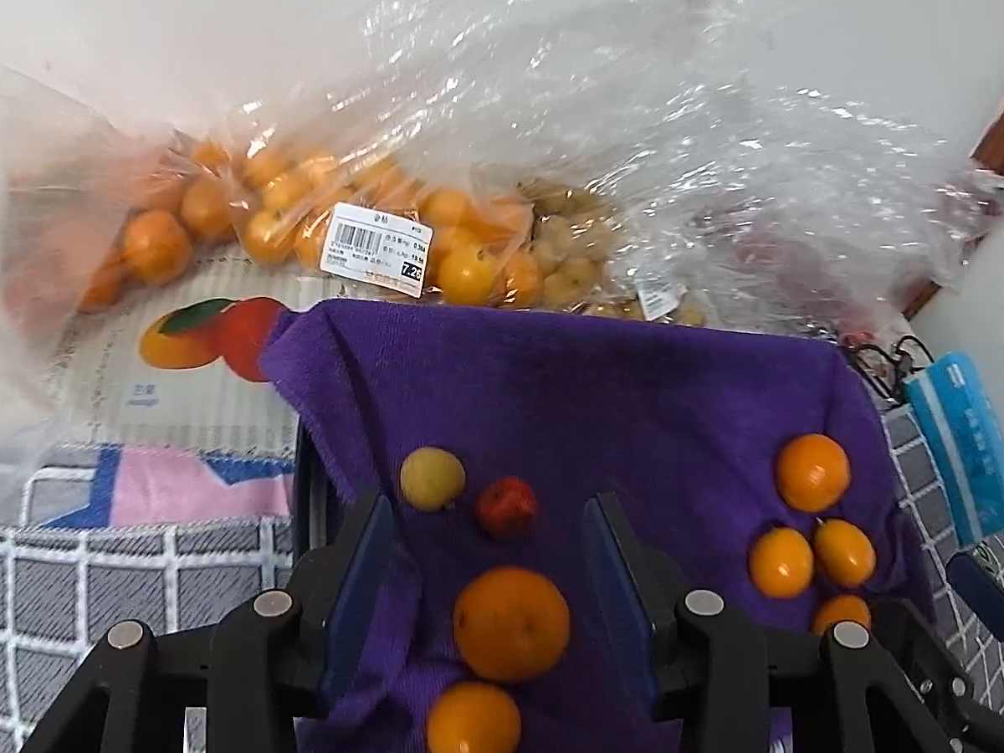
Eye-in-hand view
[request] If the camera were level and pointing due north, would the purple cloth @ (674, 418) be toward the west or east?
[reply] east
[request] Scanning this image left to right, as in English, would you reach the purple cloth @ (674, 418) after or before the centre?
[reply] after
